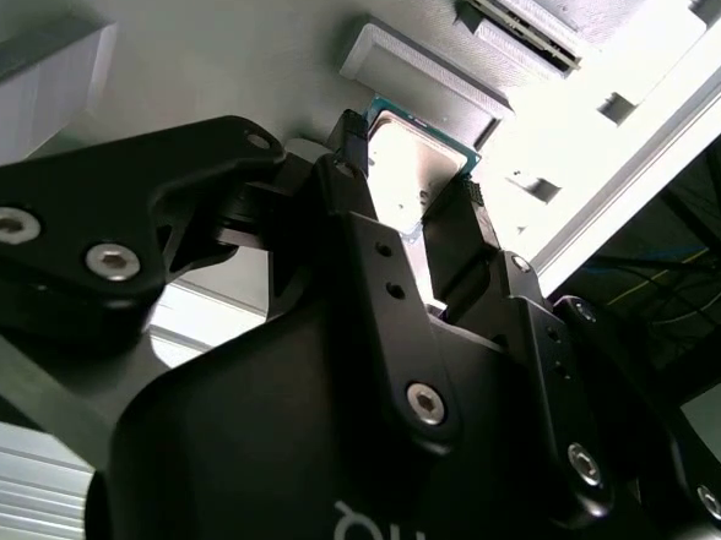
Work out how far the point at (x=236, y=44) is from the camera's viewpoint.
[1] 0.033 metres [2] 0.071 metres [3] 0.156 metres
3

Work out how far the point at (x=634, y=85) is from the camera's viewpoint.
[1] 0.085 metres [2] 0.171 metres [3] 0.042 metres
2

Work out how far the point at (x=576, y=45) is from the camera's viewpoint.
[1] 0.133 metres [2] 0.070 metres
1

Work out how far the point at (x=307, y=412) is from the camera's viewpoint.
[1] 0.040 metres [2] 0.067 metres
2

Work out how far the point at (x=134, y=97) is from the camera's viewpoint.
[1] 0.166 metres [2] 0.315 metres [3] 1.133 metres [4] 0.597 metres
1

